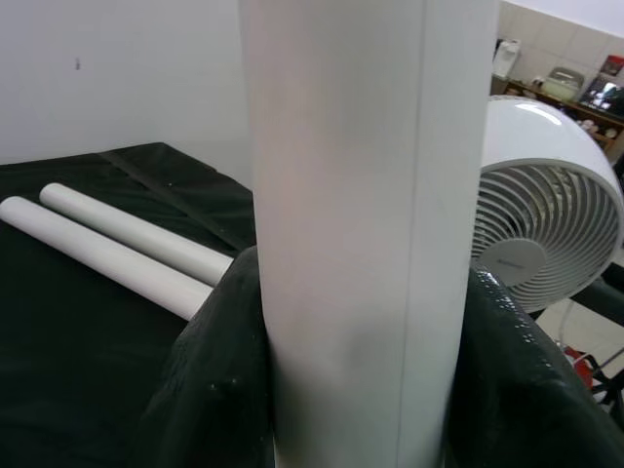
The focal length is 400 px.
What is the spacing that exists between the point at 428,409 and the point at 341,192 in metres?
0.037

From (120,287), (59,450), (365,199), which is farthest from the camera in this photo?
(120,287)

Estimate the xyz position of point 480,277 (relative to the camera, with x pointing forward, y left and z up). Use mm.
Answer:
(70, -29, -8)

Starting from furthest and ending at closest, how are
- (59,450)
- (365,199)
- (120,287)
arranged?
(120,287), (59,450), (365,199)

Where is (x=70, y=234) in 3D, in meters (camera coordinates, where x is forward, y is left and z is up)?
(0.417, 0.260, -0.001)

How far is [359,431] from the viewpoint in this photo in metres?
0.061

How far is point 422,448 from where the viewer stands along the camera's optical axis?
6.4 cm

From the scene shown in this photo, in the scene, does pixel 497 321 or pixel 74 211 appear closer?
pixel 497 321

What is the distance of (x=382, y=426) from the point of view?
0.061m

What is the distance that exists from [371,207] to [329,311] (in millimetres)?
16

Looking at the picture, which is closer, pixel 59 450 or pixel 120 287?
pixel 59 450

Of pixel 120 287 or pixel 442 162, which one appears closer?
pixel 442 162

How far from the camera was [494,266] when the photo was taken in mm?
428

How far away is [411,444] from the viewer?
0.205 ft

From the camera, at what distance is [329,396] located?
60 millimetres

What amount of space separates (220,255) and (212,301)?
0.371 metres

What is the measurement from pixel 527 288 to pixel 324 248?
450mm

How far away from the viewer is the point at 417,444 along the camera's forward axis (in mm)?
63

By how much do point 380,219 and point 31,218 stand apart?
0.498m

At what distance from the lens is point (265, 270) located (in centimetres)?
6.2

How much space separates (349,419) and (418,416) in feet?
0.035

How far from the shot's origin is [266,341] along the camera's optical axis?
6.5cm

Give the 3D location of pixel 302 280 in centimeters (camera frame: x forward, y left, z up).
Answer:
(5.7, 0.2, -0.7)
